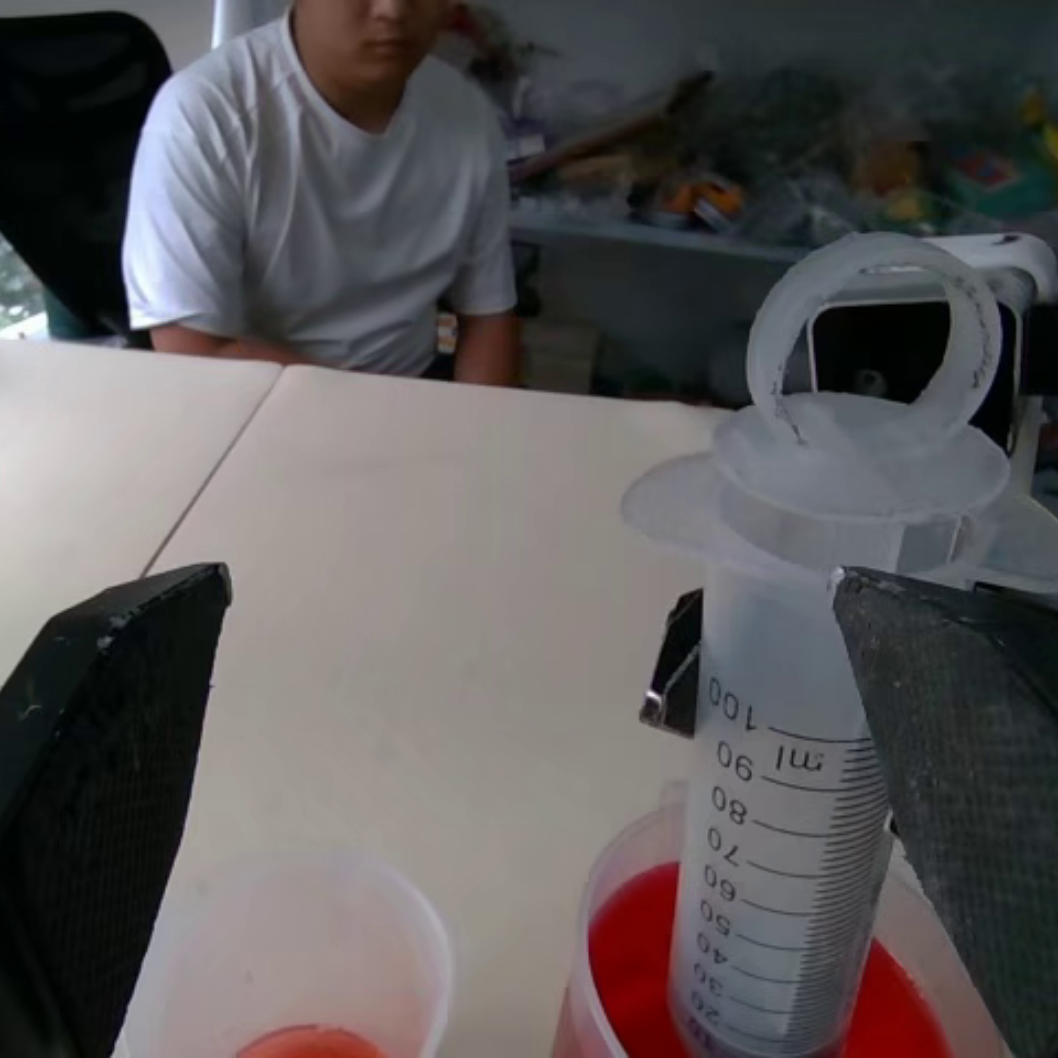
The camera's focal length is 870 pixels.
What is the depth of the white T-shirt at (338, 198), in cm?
101.7
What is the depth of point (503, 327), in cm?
115.0
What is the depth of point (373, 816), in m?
0.352
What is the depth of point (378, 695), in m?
0.413
